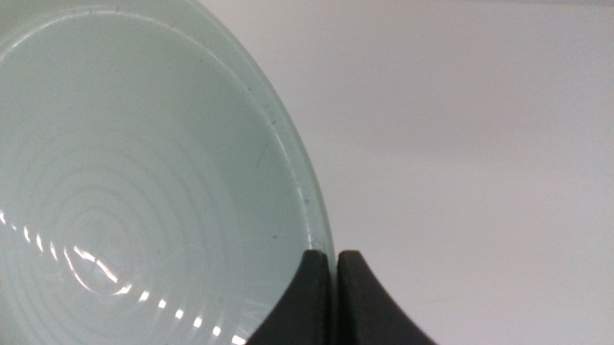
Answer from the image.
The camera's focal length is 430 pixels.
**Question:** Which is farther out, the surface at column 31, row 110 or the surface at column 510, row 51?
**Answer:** surface at column 510, row 51

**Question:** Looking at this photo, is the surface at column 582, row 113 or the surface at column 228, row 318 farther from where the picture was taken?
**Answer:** surface at column 582, row 113

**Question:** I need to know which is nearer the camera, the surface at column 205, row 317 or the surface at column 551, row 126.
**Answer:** surface at column 205, row 317

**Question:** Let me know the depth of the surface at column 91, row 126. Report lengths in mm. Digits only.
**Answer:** 146

